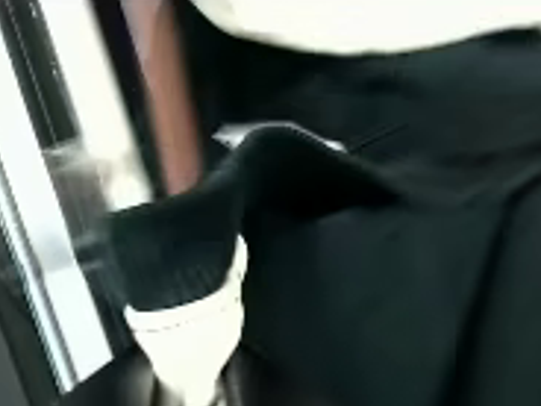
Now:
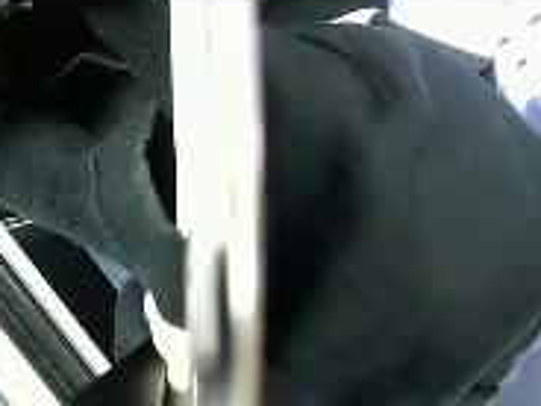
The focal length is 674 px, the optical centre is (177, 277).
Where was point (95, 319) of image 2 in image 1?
hidden
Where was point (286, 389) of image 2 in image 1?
on the gripper
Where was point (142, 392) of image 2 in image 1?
on the gripper
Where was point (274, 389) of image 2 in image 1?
on the gripper
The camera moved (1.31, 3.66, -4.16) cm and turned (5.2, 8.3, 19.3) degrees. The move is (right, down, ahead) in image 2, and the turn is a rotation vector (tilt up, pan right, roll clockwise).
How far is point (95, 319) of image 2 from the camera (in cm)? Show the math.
Match in image 1: hidden, so can't triangulate
Depth ≈ 44.5 cm
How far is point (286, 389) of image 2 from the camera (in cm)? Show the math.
Match in image 1: it moves with the camera, so can't triangulate
Depth ≈ 12.4 cm
